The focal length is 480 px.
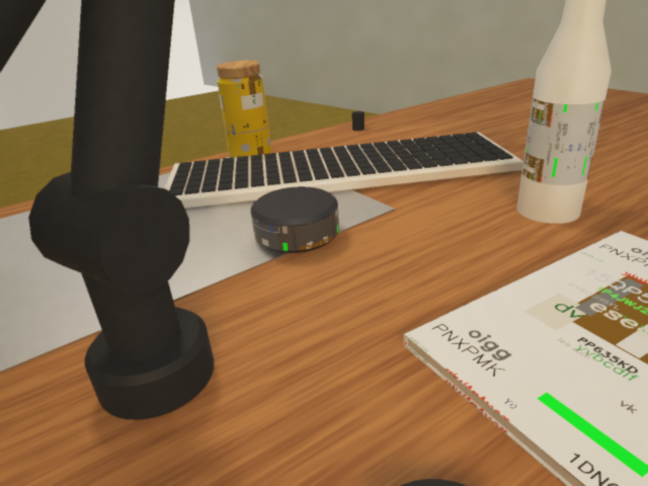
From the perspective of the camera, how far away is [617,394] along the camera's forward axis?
0.268 metres

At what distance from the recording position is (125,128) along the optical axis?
23.5 cm

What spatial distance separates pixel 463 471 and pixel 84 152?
24.8 cm

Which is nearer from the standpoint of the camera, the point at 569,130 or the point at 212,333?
the point at 212,333

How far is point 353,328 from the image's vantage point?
34.9cm

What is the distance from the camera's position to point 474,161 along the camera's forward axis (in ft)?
1.907

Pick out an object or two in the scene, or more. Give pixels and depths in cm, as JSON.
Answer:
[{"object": "keyboard", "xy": [339, 168], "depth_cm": 58.6}, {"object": "can", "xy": [295, 219], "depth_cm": 42.9}, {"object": "jar", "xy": [244, 108], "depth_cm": 63.6}]

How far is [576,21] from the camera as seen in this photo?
1.306 feet

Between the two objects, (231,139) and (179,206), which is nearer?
(179,206)

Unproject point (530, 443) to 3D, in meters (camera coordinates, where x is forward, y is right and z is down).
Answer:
(0.250, 0.108, 0.105)

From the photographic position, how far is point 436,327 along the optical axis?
0.328m

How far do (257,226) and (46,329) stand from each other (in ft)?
0.621

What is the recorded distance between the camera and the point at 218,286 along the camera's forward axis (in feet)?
1.343

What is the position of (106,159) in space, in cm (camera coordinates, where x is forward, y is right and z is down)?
(23.5, -10.7, -4.1)

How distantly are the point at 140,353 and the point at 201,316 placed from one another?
96 mm

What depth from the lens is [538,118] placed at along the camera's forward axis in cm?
44.0

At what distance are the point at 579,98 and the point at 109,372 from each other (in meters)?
0.418

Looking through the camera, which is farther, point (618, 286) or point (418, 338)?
point (618, 286)
